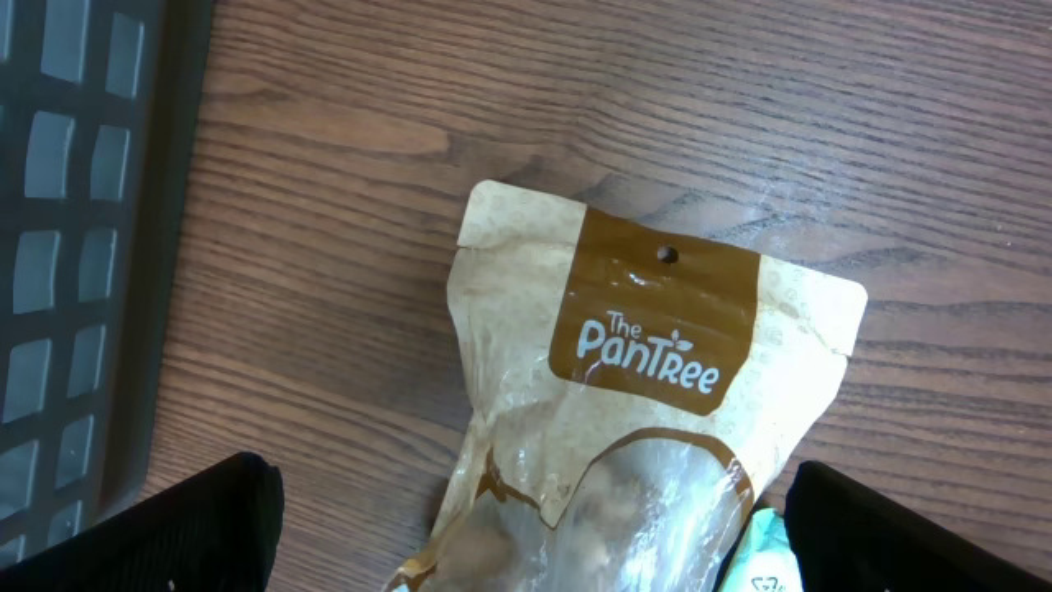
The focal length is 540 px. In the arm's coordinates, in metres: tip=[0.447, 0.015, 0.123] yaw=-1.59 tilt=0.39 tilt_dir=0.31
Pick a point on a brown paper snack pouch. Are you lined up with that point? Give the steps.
Brown paper snack pouch: at (659, 342)
Spot straight below the gripper: (560, 373)
Offset right in the picture ≈ 0.034 m
Offset up in the picture ≈ 0.010 m
Picture right, in the arm's axes = (cos(yaw), sin(yaw)) = (cos(-1.59), sin(-1.59)) = (-0.019, -1.000)
Picture up, in the arm's axes = (-sin(yaw), cos(yaw)) = (1.000, -0.019)
Move = offset right × picture right + offset up × picture up = 0.034 × (-0.019, -1.000) + 0.010 × (1.000, -0.019) = (0.009, -0.034) m
Target = tip + move = (0.447, 0.015) + (0.009, -0.034) = (0.456, -0.019) m
Distance to move = √(0.009² + (-0.034)²) = 0.035 m
Lined up (within 0.02 m)? 0.035 ≥ 0.02, so no
